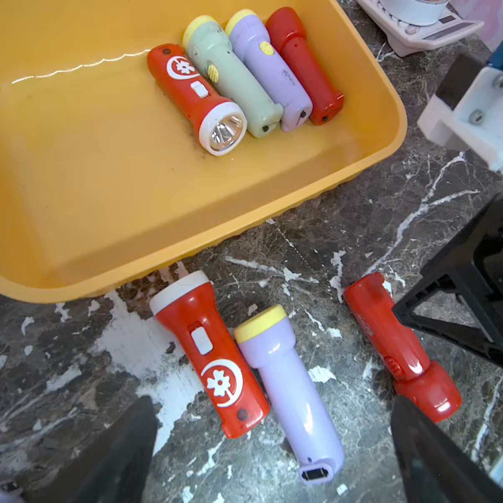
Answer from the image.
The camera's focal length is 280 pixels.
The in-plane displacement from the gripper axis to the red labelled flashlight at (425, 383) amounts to 12.2 cm right and 10.6 cm down.
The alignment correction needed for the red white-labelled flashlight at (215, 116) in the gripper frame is 5.0 cm left and 7.4 cm up.
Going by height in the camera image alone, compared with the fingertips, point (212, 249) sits higher.
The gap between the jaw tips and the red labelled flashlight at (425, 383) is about 18.8 cm.
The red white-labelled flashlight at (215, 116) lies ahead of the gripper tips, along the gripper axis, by 20.4 cm.
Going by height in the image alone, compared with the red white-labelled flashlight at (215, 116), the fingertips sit lower.
